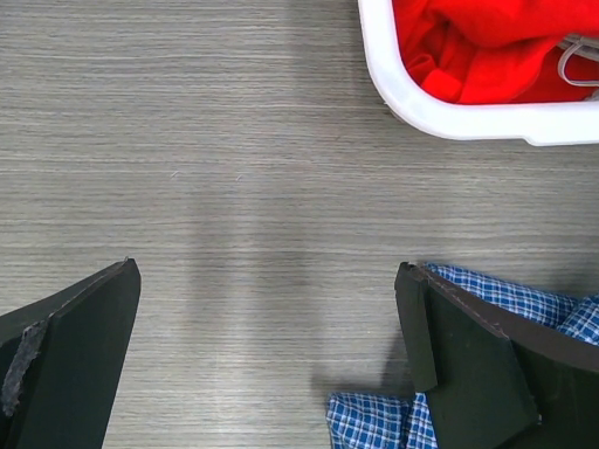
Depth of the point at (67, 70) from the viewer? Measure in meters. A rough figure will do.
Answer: About 0.28 meters from the camera.
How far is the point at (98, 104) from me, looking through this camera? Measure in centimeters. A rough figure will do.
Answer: The camera is 28 centimeters from the point at (98, 104).
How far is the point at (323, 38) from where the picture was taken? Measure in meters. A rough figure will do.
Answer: It's 0.29 meters away.
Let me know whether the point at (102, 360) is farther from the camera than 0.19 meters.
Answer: no
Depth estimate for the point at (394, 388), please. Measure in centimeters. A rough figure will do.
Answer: It's about 27 centimeters away.
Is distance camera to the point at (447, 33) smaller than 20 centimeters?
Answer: no
